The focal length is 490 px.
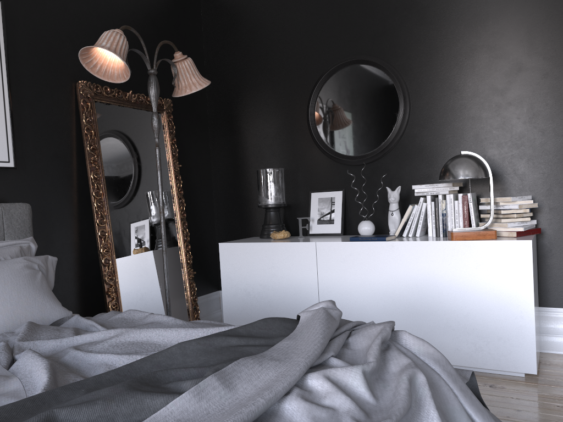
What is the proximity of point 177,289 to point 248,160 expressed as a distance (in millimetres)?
1419

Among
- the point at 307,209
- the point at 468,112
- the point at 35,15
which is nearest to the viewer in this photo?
the point at 35,15

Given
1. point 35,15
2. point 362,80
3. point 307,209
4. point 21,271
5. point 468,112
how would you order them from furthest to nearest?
1. point 307,209
2. point 362,80
3. point 468,112
4. point 35,15
5. point 21,271

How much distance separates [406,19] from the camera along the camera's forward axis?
3921 mm

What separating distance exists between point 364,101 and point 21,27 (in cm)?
260

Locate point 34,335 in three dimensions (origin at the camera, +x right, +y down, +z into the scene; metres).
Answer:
(-1.01, 0.47, 2.00)

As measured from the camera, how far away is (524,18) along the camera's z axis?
3507 millimetres

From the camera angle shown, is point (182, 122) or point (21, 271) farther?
point (182, 122)

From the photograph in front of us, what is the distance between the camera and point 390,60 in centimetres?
401

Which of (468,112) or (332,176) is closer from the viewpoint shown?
(468,112)

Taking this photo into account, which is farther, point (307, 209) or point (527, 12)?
point (307, 209)

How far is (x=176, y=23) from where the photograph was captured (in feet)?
15.1

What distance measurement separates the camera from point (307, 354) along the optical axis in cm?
153

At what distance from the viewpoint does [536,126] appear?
3.51 m

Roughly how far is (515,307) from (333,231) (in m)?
1.63

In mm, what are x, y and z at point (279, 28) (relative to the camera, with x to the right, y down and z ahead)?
(-23, -1772, 4499)

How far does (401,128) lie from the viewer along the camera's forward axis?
395 centimetres

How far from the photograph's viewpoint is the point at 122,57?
2993 mm

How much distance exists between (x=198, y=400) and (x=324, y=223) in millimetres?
3129

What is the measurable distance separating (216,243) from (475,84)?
282 cm

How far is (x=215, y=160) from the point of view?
4.96 meters

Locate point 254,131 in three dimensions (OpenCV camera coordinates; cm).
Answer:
(-26, -86, 470)

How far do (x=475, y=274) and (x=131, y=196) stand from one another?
264cm
